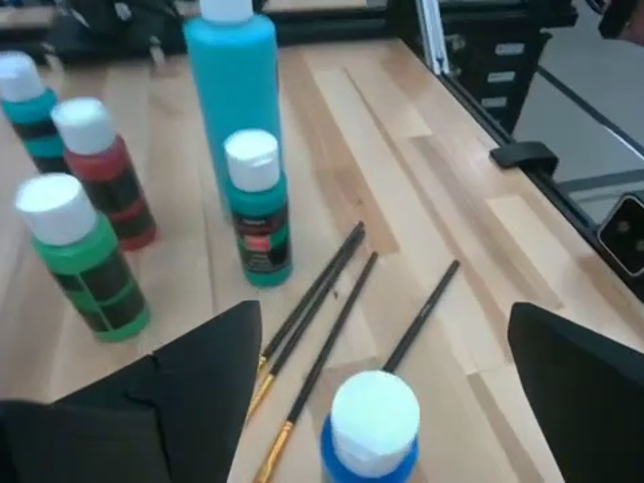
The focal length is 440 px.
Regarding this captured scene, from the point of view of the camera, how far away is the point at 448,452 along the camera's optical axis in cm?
21.4

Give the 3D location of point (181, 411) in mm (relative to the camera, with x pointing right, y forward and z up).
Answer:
(-21, 66, -25)

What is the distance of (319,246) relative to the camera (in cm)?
31.6

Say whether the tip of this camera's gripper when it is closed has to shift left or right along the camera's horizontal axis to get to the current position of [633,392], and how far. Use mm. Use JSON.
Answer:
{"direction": "right", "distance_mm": 29}

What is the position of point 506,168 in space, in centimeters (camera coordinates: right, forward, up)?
(16.7, 38.1, 6.6)

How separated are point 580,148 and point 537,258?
1.910 meters

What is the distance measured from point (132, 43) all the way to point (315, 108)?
0.772ft

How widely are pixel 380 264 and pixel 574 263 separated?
5.63 inches

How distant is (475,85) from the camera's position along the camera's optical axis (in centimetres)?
65.5

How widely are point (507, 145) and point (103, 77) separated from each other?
1.428ft

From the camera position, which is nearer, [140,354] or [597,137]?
[140,354]

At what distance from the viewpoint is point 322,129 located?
426mm

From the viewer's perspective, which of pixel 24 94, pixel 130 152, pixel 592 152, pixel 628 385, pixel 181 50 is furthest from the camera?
pixel 592 152

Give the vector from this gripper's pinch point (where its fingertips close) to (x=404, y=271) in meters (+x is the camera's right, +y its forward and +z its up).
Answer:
(0.038, 0.190, -0.001)

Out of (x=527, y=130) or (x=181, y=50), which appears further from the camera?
(x=527, y=130)

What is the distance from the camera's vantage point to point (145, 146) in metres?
0.403

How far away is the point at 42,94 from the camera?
310mm

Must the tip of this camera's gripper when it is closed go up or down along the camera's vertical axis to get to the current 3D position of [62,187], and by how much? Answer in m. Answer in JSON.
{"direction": "up", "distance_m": 0.045}

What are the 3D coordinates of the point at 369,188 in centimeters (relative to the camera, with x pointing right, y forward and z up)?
(4.0, 36.2, 4.4)

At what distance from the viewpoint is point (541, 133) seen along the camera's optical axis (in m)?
1.951

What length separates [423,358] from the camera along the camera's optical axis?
0.825 ft

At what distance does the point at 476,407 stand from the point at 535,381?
0.158 meters

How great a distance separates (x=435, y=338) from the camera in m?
0.261

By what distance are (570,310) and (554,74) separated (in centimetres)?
258.5

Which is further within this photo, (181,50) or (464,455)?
(181,50)

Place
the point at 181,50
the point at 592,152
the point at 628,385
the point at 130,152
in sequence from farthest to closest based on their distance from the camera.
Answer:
the point at 592,152
the point at 181,50
the point at 130,152
the point at 628,385

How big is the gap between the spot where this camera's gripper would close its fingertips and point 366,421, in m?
0.039
